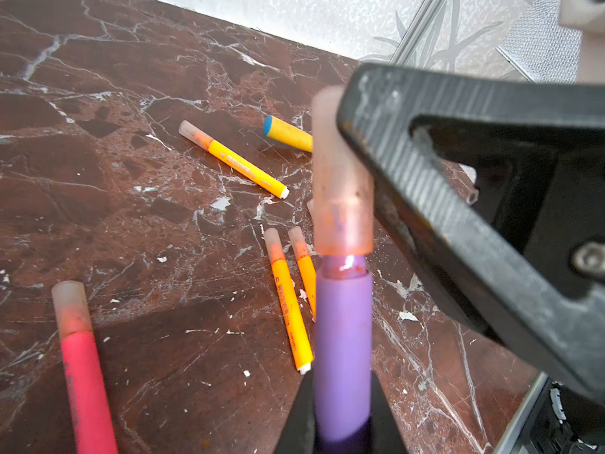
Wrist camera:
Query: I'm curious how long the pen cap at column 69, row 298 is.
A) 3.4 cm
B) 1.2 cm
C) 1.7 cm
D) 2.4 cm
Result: A)
